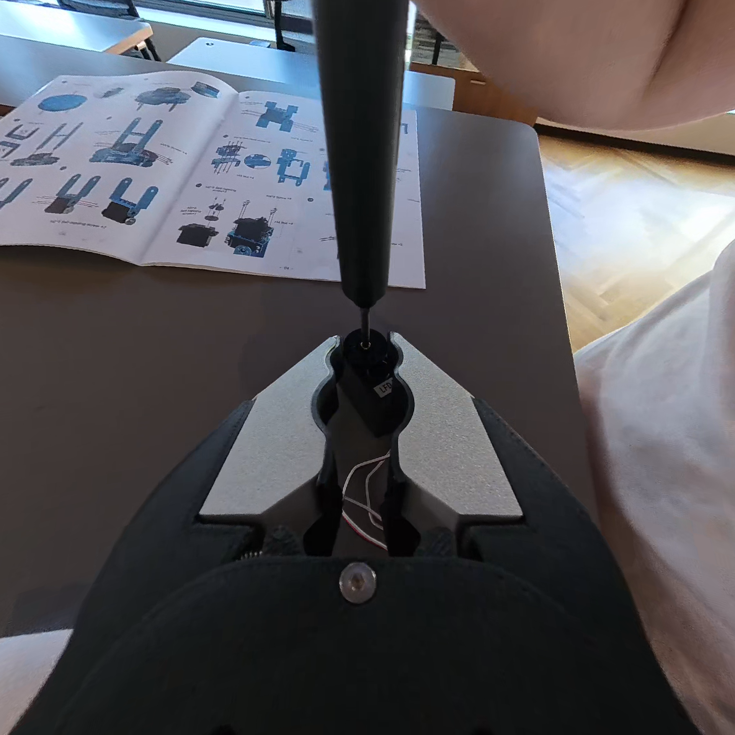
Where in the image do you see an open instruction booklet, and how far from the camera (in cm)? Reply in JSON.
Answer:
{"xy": [199, 179], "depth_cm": 27.3}

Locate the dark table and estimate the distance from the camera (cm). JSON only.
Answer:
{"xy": [119, 358], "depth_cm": 18.7}

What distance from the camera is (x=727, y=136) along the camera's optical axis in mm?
2366

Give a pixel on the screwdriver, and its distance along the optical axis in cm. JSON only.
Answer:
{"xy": [360, 159], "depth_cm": 6.7}

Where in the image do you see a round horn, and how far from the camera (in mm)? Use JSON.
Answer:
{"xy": [365, 351], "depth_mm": 143}

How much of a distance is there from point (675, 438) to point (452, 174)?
28.5 cm

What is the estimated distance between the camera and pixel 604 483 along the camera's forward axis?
170 millimetres

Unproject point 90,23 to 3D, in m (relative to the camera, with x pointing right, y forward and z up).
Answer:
(-1.276, 1.421, 1.583)

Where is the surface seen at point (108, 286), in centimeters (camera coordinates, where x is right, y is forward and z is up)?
(-17.8, 21.2, 5.6)

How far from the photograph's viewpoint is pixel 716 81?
6.76 inches

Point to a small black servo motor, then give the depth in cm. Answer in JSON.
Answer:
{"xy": [368, 397], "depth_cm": 14.5}

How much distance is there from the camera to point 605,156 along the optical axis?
2.483 metres

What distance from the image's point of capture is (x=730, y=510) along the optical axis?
0.127 m

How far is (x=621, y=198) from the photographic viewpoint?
86.45 inches

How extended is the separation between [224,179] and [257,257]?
0.339ft

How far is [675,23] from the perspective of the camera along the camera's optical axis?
0.160 metres

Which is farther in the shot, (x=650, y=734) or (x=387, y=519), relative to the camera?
(x=387, y=519)

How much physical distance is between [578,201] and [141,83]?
2632mm

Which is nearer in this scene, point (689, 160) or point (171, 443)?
point (171, 443)

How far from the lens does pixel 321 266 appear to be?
23.4cm

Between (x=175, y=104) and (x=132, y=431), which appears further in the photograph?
(x=175, y=104)

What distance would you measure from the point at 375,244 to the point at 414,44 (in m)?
3.060
